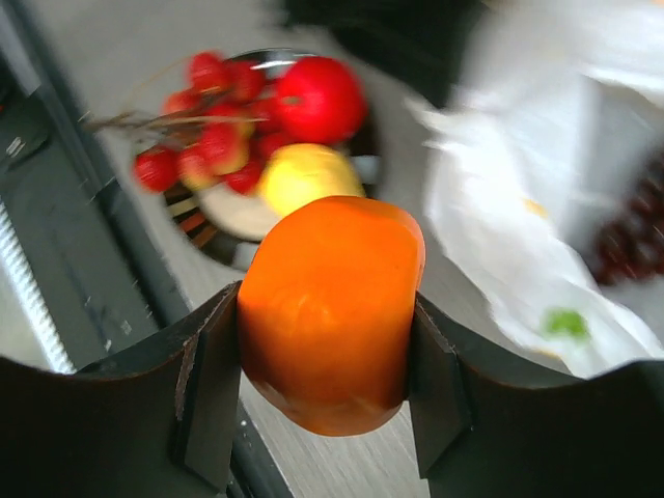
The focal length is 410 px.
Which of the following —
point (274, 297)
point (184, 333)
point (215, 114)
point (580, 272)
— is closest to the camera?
point (184, 333)

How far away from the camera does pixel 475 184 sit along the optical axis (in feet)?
0.725

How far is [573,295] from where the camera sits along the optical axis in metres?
0.220

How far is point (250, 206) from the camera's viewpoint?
1.332ft

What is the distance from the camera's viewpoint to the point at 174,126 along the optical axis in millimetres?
327

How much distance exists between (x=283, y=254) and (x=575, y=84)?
202 mm

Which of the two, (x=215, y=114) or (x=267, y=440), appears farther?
(x=267, y=440)

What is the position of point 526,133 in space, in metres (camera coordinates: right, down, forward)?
(0.104, -0.062, 0.218)

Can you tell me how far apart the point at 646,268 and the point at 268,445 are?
0.370m

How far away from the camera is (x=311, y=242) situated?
0.125m

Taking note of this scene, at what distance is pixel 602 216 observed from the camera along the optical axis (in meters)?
0.352

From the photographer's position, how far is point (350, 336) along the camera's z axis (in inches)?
4.39

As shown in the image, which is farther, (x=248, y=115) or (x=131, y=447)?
(x=248, y=115)

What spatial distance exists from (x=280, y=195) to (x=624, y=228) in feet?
0.940

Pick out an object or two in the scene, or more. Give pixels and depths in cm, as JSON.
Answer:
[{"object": "orange", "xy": [332, 301], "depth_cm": 11.3}]

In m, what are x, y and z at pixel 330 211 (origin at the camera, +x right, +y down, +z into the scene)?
(-0.001, -0.012, 0.134)

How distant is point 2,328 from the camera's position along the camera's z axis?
17.55 inches

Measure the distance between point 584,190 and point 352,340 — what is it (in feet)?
1.145
